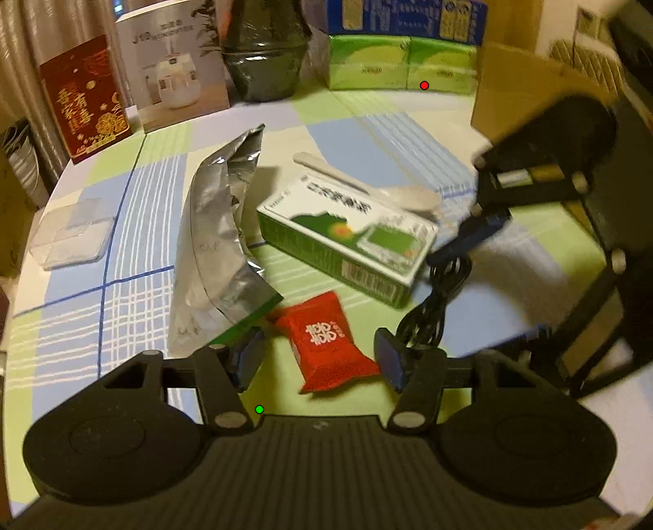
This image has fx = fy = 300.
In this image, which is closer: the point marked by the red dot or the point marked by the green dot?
the point marked by the green dot
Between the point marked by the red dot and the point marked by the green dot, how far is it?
491 mm
